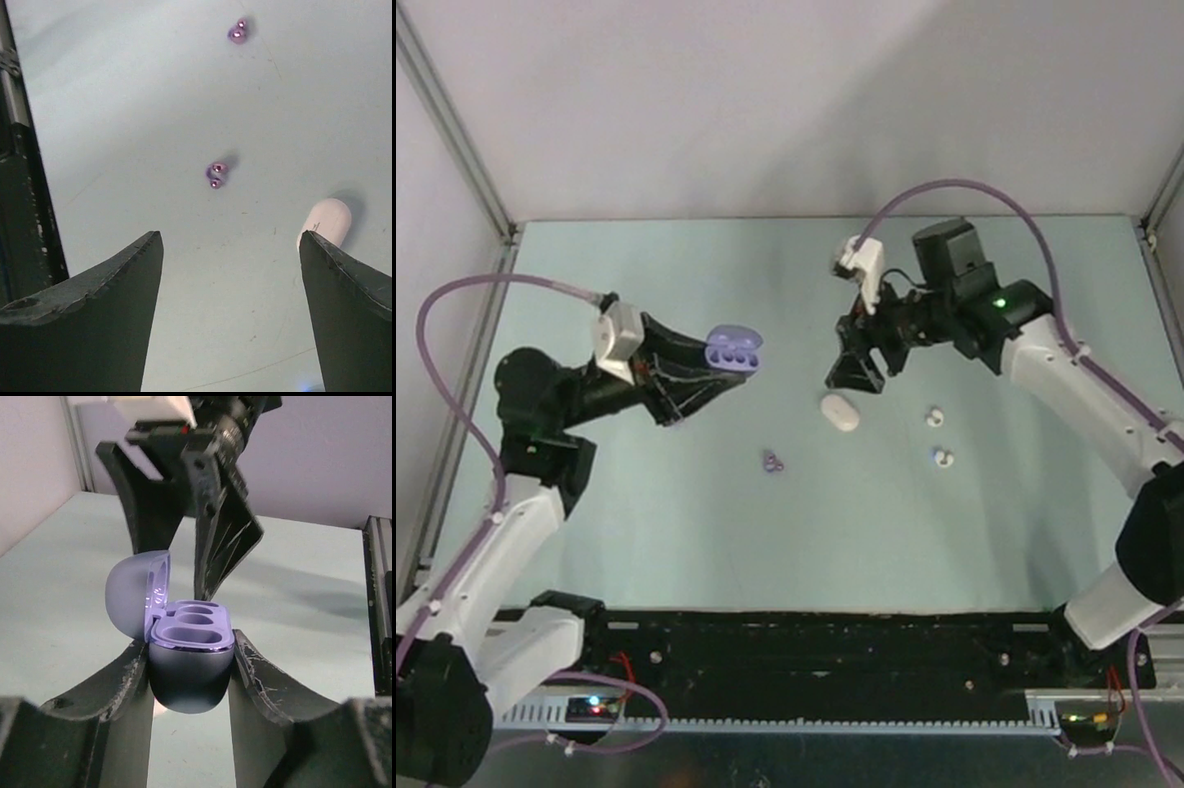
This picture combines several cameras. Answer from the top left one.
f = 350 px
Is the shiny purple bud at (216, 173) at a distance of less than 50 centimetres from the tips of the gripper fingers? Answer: Yes.
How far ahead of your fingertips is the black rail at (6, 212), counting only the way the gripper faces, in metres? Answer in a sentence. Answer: For the fingertips to be even with the black rail at (6, 212), the arm must advance 0.179 metres.
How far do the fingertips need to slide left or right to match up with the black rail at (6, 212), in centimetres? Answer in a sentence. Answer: Compared with the fingertips, the black rail at (6, 212) sits off to the side by 28.3 centimetres left.
